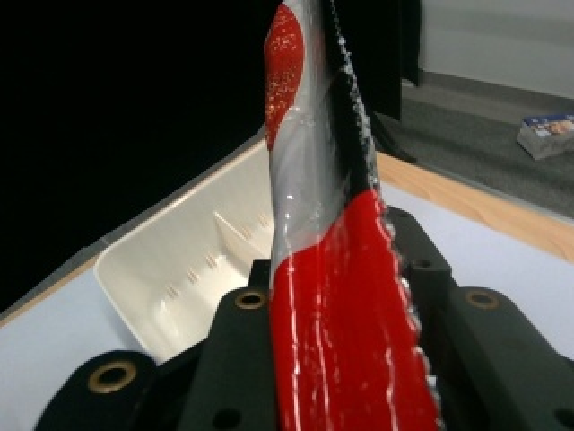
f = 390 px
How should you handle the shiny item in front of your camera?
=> Hold it gently but securely, since its thin, glossy surface could crumple or tear if squeezed too hard.
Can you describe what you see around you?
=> A shiny red, silver and black item with a jagged edge fills the middle of the view, between dark gripper parts with brass-coloured rings. Behind it, a cream tray with a divider sits on a white table with a wooden edge. Further back there is a black curtain-like area, a grey floor and a small box at the right.
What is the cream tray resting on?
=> The cream tray is resting on a white tabletop with a wooden edge.
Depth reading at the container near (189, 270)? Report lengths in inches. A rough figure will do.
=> 16 inches.
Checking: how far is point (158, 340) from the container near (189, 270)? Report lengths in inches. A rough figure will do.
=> 3 inches.
